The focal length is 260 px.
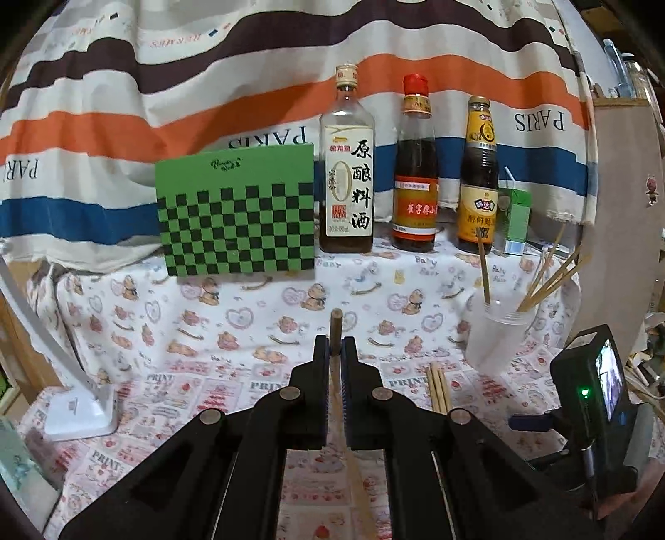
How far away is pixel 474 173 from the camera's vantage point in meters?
0.30

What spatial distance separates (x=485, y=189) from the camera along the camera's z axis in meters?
0.30

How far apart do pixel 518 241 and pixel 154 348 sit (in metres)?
0.59

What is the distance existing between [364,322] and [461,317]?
156 millimetres

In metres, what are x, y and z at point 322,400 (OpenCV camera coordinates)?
(-0.003, 0.041, 0.078)

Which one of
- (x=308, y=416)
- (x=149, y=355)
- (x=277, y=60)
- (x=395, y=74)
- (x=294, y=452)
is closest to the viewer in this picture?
(x=308, y=416)

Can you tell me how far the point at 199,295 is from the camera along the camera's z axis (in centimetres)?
29.0

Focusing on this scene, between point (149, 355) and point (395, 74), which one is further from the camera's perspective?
point (149, 355)

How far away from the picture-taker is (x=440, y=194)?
13.80 inches

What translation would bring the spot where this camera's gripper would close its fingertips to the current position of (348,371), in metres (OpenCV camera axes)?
(0.007, 0.001, -0.038)

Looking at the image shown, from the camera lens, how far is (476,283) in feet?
1.09

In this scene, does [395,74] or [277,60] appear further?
[395,74]

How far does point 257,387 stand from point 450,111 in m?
0.47

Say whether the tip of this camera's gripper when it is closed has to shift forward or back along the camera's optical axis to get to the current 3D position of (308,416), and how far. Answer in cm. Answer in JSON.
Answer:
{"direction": "back", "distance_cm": 5.9}

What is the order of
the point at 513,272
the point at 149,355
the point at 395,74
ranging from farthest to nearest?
the point at 513,272, the point at 149,355, the point at 395,74

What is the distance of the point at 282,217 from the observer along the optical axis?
0.25 metres

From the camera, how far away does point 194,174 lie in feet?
0.71

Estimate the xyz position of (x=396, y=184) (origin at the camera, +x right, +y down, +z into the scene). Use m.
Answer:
(0.089, -0.127, 0.326)

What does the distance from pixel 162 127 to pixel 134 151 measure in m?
0.05

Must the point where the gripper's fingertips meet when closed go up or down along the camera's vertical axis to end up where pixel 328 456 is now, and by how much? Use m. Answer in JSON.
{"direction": "down", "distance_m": 0.135}

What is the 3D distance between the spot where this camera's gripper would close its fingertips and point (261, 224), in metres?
0.16

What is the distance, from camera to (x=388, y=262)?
12.08 inches

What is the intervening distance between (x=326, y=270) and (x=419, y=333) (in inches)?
6.72

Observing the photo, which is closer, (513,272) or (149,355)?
(149,355)

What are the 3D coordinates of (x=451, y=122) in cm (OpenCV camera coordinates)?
(17.8, -22.9, 29.7)

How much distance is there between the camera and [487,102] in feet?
0.86

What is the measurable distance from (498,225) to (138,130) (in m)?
0.58
